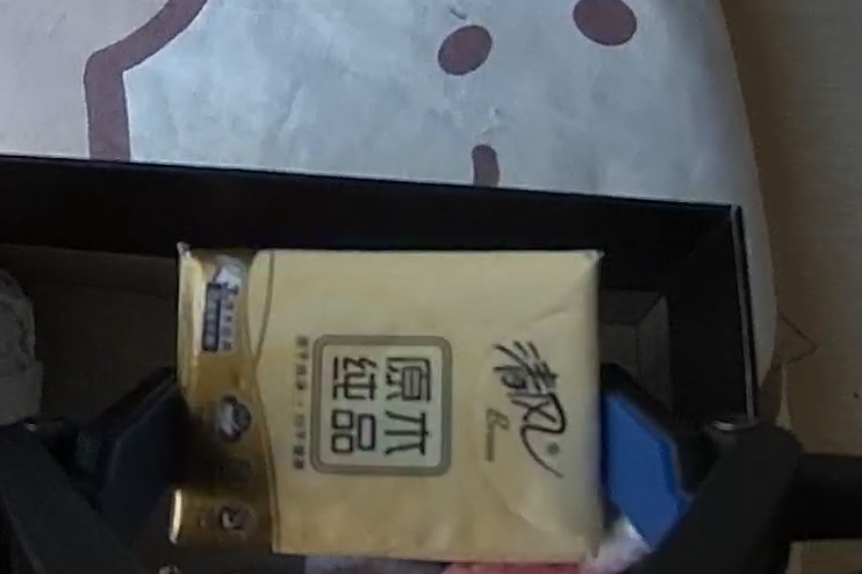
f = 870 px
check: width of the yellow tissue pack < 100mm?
yes

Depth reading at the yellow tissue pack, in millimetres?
124mm

